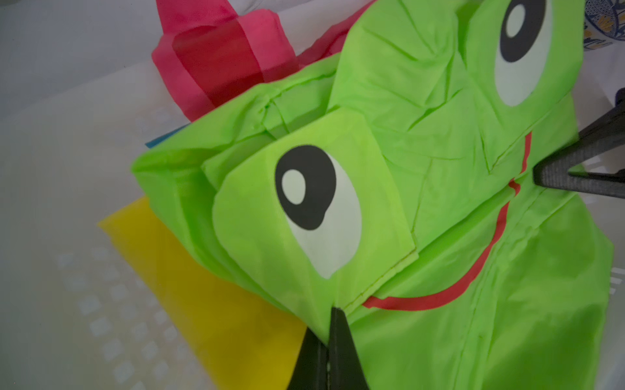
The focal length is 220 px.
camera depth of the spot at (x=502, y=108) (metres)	0.145
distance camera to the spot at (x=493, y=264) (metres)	0.172
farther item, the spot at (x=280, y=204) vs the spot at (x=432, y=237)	spot at (x=432, y=237)
